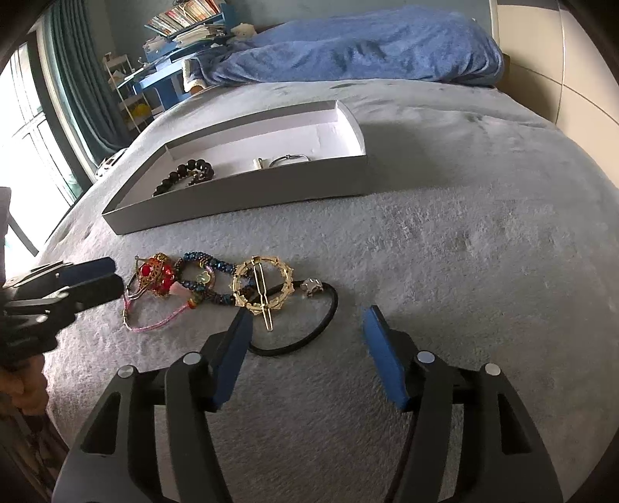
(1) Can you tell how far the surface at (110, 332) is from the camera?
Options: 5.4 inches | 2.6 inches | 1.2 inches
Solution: 5.4 inches
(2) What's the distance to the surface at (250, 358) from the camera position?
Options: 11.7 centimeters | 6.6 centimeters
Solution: 11.7 centimeters
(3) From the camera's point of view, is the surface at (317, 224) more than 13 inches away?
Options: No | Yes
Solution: No
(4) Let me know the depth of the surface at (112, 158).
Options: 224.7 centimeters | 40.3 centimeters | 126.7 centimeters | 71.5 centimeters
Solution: 126.7 centimeters
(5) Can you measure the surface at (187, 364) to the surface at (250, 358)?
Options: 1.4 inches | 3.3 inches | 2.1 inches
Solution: 2.1 inches
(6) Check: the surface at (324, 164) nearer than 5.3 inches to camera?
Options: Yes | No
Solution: No
